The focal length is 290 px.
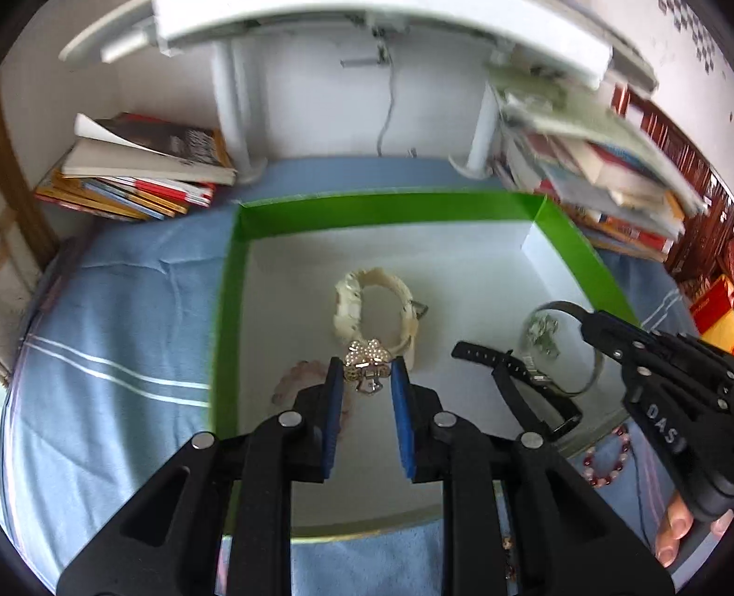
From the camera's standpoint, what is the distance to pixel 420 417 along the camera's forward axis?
0.08 metres

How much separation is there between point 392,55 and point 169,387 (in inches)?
18.24

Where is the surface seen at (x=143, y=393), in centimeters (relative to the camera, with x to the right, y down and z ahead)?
(-17.7, 7.7, 16.8)

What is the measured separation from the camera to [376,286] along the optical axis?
230 mm

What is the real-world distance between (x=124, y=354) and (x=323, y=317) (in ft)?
0.61

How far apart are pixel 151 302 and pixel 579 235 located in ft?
1.29

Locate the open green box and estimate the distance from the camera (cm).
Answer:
(229,299), 15.2 cm

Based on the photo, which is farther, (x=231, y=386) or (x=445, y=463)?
(x=231, y=386)

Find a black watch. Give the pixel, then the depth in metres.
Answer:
(514, 375), 0.186 metres

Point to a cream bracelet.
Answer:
(351, 303)

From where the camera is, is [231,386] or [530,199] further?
[530,199]

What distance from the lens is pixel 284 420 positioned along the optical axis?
2.89 inches

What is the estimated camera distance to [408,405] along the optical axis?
85 mm

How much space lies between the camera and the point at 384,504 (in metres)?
0.14

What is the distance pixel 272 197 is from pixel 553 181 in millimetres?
324

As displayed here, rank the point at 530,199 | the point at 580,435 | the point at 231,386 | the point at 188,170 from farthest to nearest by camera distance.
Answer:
1. the point at 188,170
2. the point at 530,199
3. the point at 580,435
4. the point at 231,386

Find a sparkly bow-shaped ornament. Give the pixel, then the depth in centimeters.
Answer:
(367, 359), 12.3 centimeters

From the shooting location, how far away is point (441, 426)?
7.1cm

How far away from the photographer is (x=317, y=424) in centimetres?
7.6

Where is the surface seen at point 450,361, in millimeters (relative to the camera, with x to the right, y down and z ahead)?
(61, 47, 203)

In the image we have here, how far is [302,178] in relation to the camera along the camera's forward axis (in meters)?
0.37
